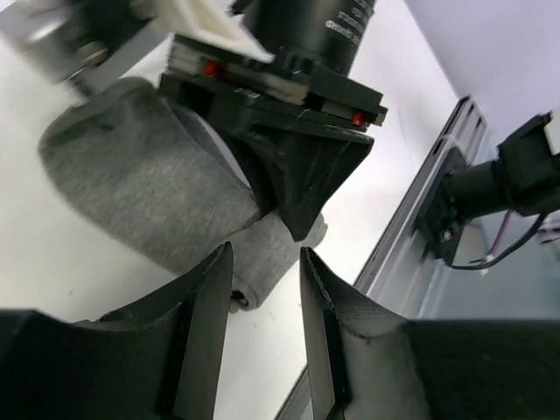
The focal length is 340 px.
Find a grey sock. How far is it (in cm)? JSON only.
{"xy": [127, 157], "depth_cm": 19.3}
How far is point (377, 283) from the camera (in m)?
0.311
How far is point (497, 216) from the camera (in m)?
0.550
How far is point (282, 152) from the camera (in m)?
0.152
